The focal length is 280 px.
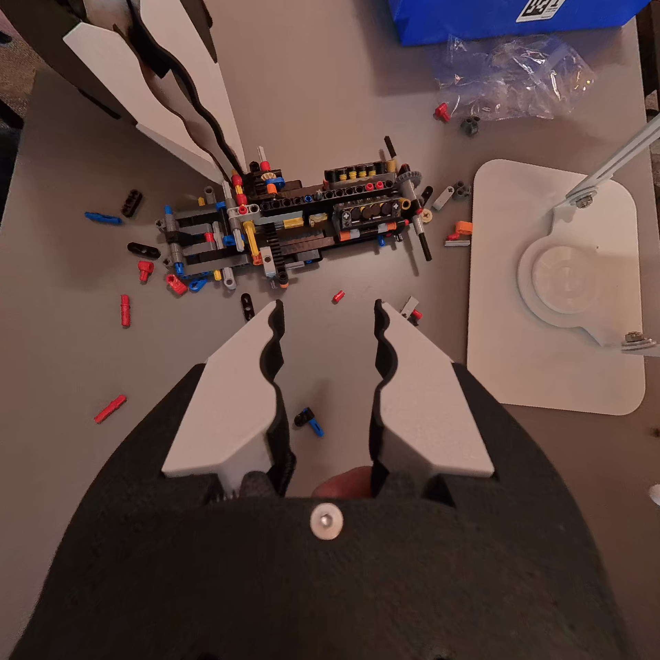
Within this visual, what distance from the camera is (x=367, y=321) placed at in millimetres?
234

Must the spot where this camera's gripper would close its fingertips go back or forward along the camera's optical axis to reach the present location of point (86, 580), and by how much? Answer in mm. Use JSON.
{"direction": "back", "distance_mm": 107}

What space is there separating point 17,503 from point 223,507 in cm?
25.2

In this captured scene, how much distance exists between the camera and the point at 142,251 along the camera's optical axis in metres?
0.216

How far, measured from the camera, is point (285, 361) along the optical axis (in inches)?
8.75

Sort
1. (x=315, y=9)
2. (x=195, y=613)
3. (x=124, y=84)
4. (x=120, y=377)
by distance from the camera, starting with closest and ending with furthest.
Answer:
(x=195, y=613), (x=124, y=84), (x=120, y=377), (x=315, y=9)

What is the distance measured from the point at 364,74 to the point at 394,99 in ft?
0.121

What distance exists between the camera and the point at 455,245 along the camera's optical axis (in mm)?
249

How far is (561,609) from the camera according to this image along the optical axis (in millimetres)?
41

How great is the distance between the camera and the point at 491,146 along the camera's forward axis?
269mm

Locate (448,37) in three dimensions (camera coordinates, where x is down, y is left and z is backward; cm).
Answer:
(-28.6, -11.6, -27.1)

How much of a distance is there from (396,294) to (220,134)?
0.175 m

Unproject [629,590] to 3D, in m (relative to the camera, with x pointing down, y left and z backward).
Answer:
(0.214, -0.245, -0.227)

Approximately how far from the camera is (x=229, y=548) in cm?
4.6

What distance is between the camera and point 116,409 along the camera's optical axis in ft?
0.666

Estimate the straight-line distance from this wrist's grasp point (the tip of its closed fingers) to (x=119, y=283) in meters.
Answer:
0.177

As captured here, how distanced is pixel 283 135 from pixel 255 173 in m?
0.065

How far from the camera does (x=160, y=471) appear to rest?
6.1 cm

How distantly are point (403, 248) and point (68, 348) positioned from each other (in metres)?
0.276

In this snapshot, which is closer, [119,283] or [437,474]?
[437,474]

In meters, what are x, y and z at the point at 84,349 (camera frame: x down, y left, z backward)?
(0.014, 0.183, -0.206)

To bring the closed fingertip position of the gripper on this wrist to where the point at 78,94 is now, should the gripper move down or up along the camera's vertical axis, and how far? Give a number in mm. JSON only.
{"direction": "up", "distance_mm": 181}

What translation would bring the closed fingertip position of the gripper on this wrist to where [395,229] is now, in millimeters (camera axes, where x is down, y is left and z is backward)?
(-68, -53, -77)

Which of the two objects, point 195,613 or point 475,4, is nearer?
point 195,613

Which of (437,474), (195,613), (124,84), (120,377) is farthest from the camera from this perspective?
(120,377)

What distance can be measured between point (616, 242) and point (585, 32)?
0.787 feet

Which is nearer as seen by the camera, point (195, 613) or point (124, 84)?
point (195, 613)
